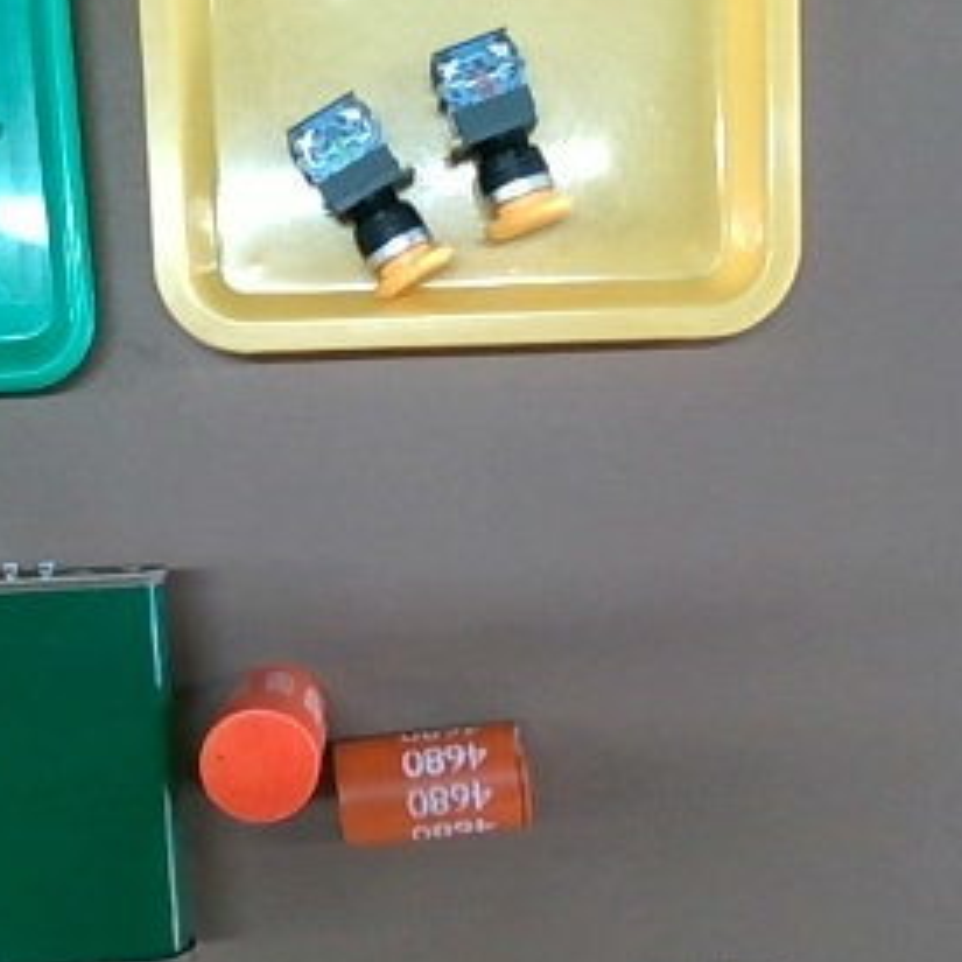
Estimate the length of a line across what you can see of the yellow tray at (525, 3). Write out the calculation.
True size ≈ 26.3 cm
Edge pixels: (146, 9), (796, 0)
Size in the image = √((796 − 146)² + (9 − 0)²) = 650 px
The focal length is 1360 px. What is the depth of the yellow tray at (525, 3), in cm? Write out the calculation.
Depth = focal length × true size / size in the image = 1360 × 26.3 / 650 = 55.0 cm
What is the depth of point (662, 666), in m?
0.60
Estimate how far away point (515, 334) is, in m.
0.56
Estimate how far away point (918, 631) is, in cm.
60.2
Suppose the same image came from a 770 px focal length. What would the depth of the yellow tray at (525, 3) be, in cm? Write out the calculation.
Depth = focal length × true size / size in the image = 770 × 26.3 / 650 = 31.2 cm
